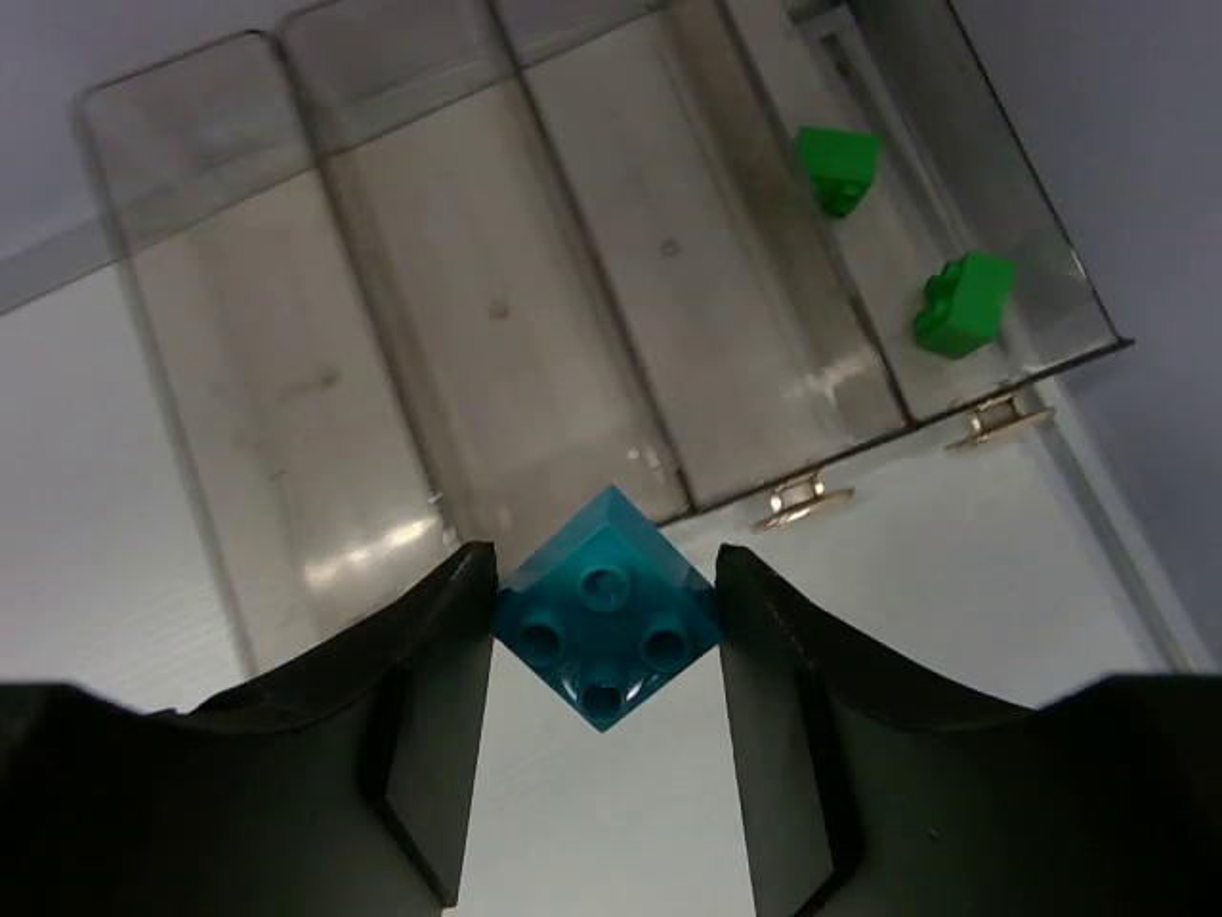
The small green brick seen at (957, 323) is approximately 3.2 centimeters in width.
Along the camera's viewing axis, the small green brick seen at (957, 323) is 28.9 centimeters out.
